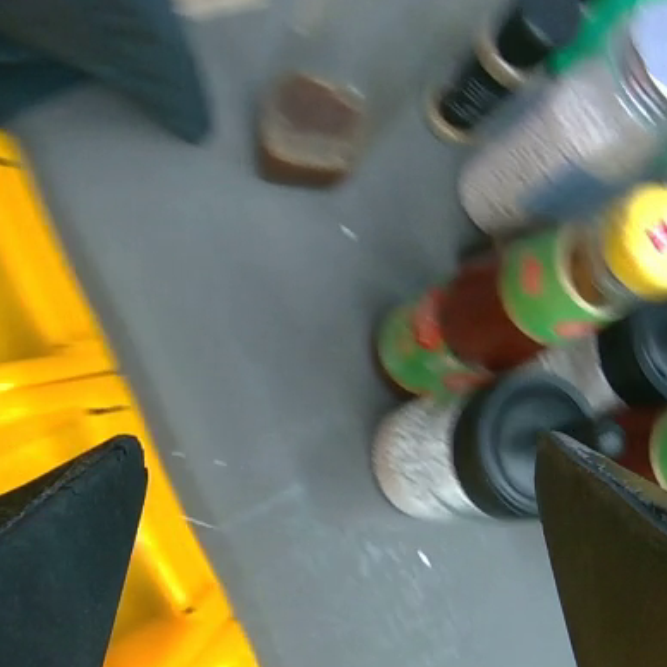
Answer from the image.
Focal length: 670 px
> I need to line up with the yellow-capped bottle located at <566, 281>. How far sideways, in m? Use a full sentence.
I need to move sideways to line up with the yellow-capped bottle located at <566, 281>, and the move is 0.079 metres right.
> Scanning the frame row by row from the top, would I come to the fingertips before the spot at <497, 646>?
Yes.
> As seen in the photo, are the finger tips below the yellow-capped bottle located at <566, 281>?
Yes.
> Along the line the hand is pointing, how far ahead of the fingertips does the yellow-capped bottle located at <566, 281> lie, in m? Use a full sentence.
Along the tool axis, the yellow-capped bottle located at <566, 281> sits beyond the tool tip by 0.090 metres.
